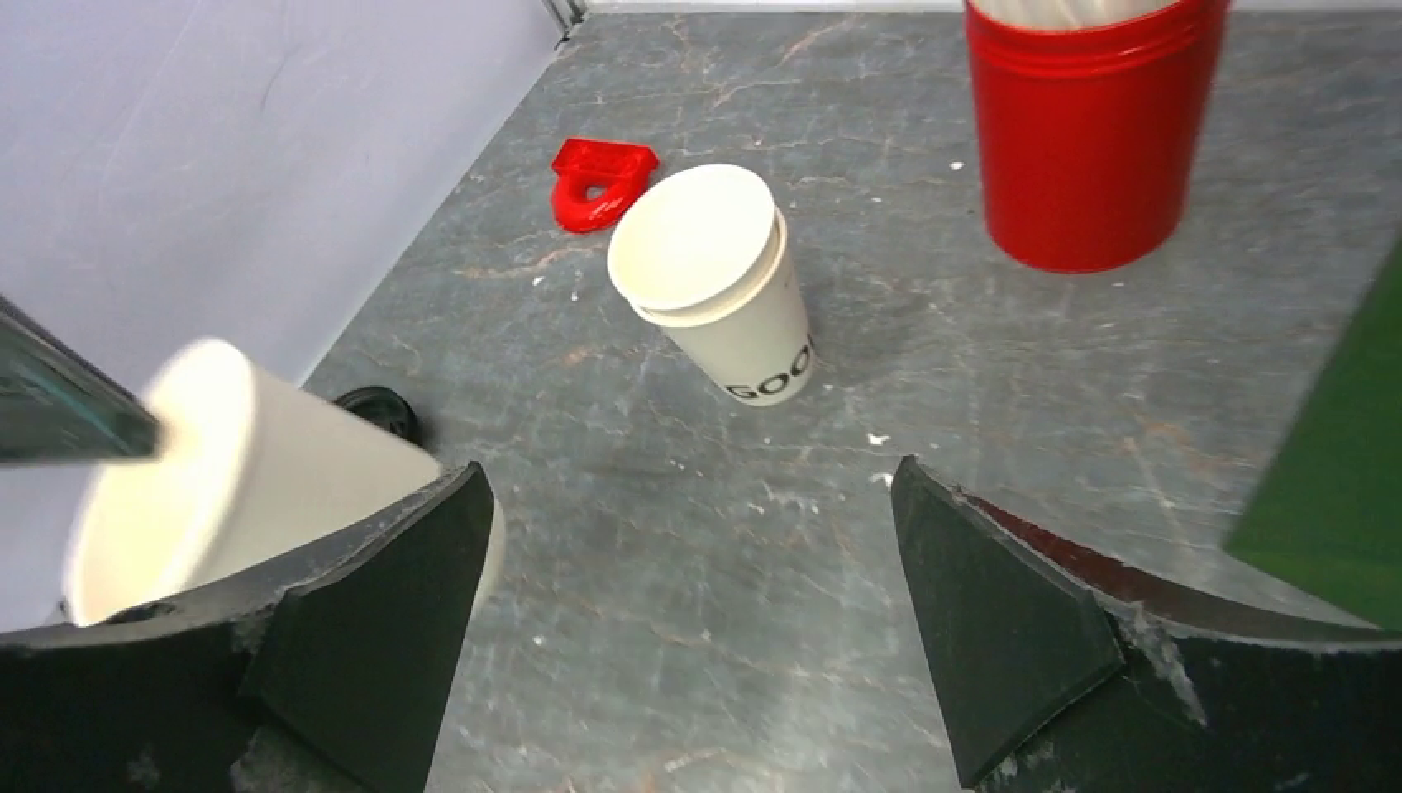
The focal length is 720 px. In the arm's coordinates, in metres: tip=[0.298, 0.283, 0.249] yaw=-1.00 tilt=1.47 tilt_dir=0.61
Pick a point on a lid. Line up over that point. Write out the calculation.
Lid: at (693, 232)
Going straight down, the gripper lands at: (885, 689)
Gap right in the picture ≈ -0.043 m
Gap up in the picture ≈ 0.192 m
Picture right, in the arm's axes = (cos(yaw), sin(yaw)) = (cos(-1.00), sin(-1.00)) = (0.540, -0.841)
Picture up, in the arm's axes = (-sin(yaw), cos(yaw)) = (0.841, 0.540)
Move = gap right × picture right + gap up × picture up = -0.043 × (0.540, -0.841) + 0.192 × (0.841, 0.540) = (0.138, 0.140) m
Goal = tip + move = (0.298, 0.283) + (0.138, 0.140) = (0.436, 0.423) m
Length of the move = √(0.138² + 0.140²) = 0.197 m
Lined up already (within 0.02 m)? 0.197 ≥ 0.02, so no
